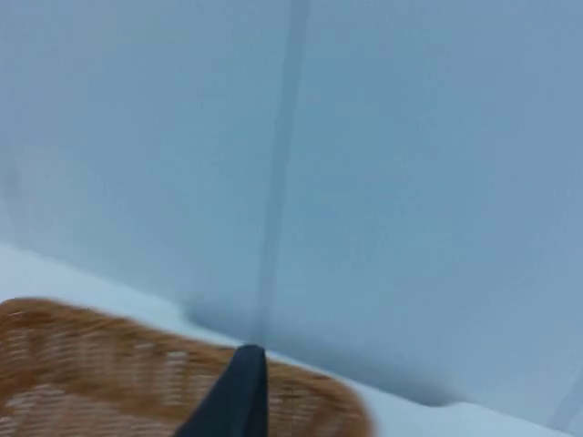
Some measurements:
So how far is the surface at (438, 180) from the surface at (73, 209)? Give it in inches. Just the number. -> 20.4
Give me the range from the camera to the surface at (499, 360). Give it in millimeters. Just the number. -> 669
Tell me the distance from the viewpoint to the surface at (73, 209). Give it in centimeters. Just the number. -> 80.0
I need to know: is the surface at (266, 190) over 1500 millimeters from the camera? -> no
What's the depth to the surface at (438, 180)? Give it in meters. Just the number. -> 0.563
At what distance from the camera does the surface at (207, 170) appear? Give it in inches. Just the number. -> 26.4
